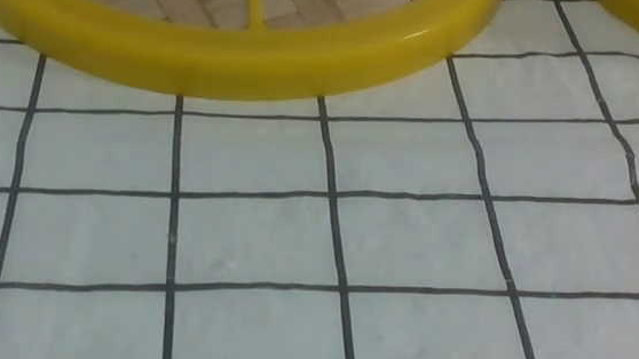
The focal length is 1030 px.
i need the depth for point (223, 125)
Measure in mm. Looks like 331 millimeters.
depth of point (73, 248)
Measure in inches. Its depth is about 11.2 inches.
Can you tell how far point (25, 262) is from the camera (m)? 0.278 meters or so.
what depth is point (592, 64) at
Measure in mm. Roughly 377 millimeters from the viewpoint.
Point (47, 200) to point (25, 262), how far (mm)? About 25 millimeters apart.
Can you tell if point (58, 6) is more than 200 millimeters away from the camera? yep
